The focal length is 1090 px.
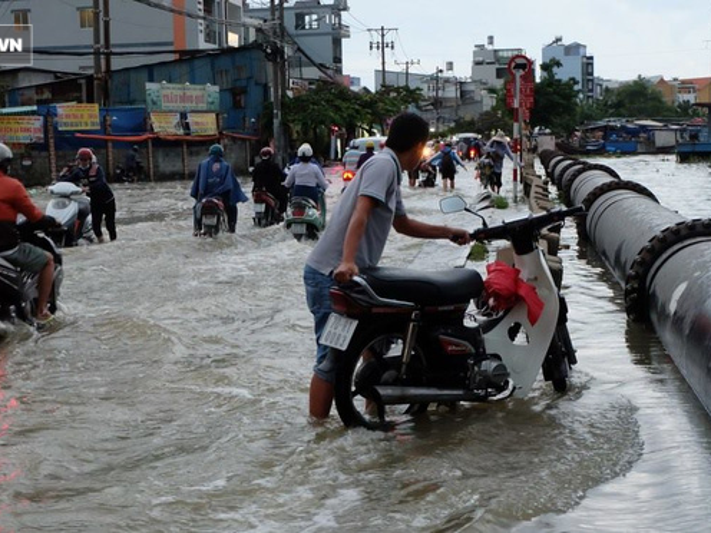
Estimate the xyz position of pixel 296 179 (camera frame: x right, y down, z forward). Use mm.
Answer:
(-901, -1313, 16500)

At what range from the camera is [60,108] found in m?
38.1

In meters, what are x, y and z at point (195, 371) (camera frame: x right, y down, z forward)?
(-1.06, 0.70, 7.23)

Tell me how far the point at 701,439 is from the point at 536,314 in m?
1.04

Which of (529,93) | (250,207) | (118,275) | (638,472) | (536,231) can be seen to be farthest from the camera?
(250,207)

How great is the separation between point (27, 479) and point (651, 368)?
3943 millimetres

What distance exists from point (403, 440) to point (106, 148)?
35.8 metres

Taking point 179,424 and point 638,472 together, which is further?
point 179,424

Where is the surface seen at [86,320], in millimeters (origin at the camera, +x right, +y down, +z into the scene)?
(-2306, 461, 9313)

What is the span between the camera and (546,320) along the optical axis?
5788mm

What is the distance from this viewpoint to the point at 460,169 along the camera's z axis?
157 feet

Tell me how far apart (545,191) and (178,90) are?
27.4 metres

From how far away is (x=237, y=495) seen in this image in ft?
15.1

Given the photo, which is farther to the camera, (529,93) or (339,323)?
(529,93)

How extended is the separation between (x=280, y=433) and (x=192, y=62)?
45193mm

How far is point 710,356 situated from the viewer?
5.28m

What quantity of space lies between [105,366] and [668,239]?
3.94 meters

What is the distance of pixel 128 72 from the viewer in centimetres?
4932

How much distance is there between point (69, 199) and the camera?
15.0 metres

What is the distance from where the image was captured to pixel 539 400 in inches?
243

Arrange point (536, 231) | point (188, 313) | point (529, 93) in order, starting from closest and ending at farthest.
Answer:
point (536, 231) → point (188, 313) → point (529, 93)

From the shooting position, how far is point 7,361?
7.60 meters

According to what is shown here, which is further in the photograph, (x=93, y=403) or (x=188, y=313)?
(x=188, y=313)
